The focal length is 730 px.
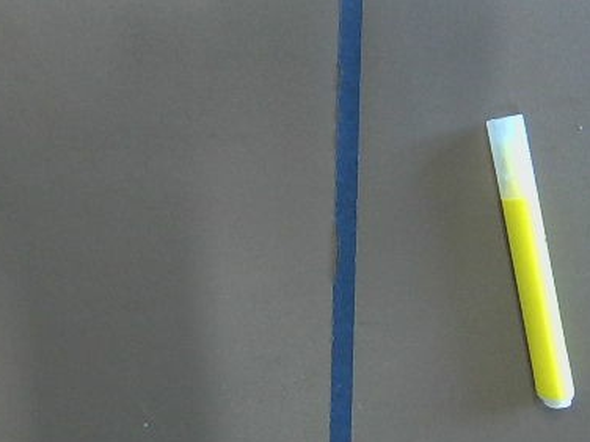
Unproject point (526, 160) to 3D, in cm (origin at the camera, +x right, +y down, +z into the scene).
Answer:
(10.2, -2.7, 33.0)

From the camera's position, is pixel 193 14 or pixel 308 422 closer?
pixel 193 14

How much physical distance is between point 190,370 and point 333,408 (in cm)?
7.0

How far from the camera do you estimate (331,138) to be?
33.2 cm

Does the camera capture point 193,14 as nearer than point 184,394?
Yes

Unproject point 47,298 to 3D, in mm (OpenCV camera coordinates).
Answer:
(-118, 37, 340)

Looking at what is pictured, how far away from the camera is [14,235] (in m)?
0.34

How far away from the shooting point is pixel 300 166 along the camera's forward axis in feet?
1.09

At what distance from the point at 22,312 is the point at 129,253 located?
60mm

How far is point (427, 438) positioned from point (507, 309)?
7.1 cm

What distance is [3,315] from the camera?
13.43 inches

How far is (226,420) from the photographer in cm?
34.8

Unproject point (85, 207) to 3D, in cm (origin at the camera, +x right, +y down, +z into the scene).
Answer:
(-9.9, -0.6, 33.5)

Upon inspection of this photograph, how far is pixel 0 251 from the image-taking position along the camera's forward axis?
337 millimetres

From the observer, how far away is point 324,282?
0.34 metres

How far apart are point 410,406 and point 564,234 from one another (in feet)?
0.35

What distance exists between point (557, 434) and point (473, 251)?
0.311ft

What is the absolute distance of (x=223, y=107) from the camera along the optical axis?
330 millimetres

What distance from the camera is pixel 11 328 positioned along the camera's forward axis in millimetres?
342

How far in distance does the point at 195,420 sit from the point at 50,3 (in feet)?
0.68
